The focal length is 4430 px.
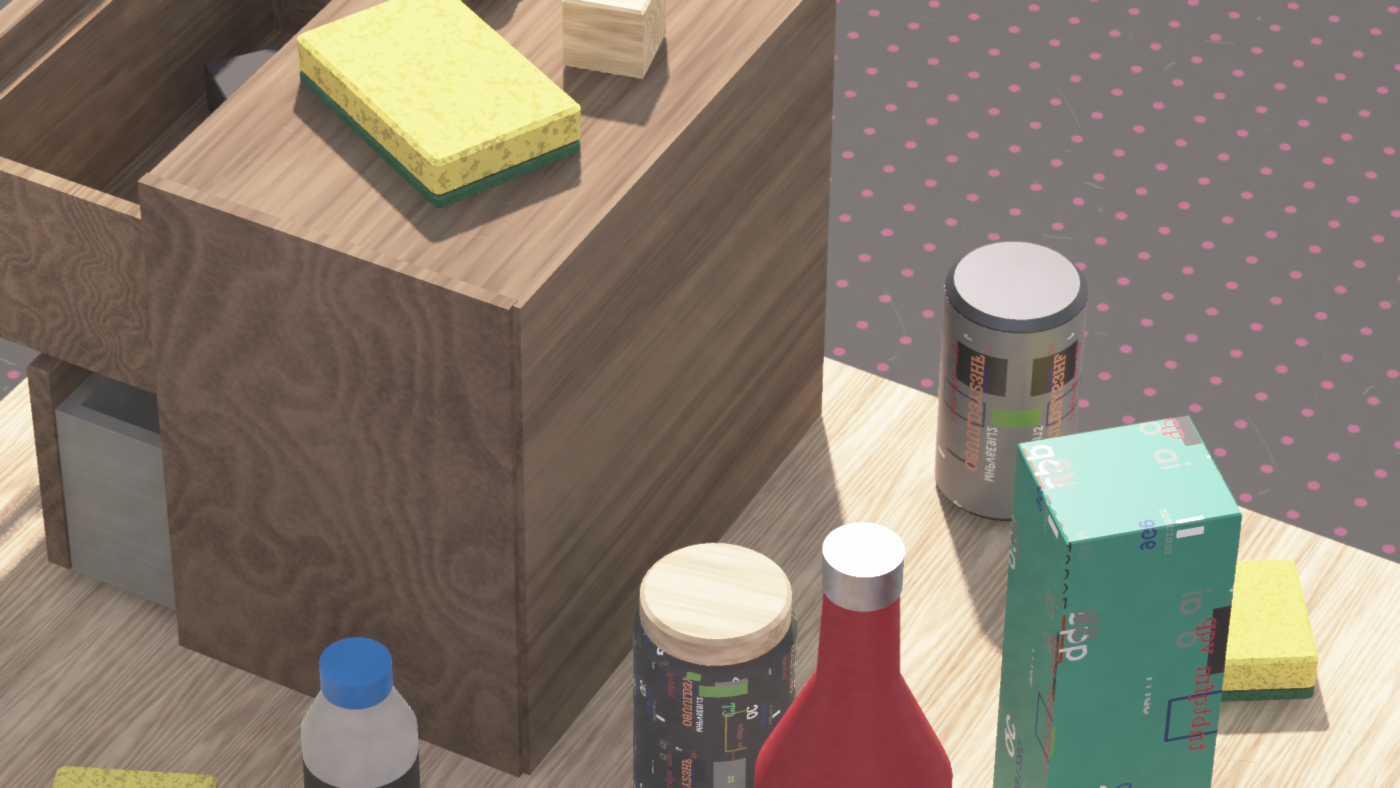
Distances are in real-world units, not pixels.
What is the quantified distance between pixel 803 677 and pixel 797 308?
7.17 inches

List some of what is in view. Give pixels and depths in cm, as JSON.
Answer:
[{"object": "sponge", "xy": [439, 96], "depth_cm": 186.2}, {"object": "bottle", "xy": [359, 723], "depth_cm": 183.5}]

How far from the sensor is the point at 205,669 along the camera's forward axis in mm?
2010

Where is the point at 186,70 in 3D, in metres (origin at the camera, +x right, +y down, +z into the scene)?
(-0.243, -0.153, 2.094)

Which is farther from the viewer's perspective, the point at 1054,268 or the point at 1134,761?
the point at 1054,268

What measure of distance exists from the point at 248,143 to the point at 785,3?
25.3 cm

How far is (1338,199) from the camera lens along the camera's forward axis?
3.564 m

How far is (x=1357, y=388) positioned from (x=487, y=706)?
1.564 meters

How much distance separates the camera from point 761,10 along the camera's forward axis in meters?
1.956

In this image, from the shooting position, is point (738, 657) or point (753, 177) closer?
point (738, 657)

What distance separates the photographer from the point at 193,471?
1946mm

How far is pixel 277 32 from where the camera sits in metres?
2.157

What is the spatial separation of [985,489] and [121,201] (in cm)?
44.2

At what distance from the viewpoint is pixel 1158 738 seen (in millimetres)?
1856

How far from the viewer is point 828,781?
1.663 meters

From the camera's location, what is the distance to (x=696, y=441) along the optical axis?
201.5cm

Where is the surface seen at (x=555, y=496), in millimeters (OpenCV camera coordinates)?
(-62, 44, 1886)
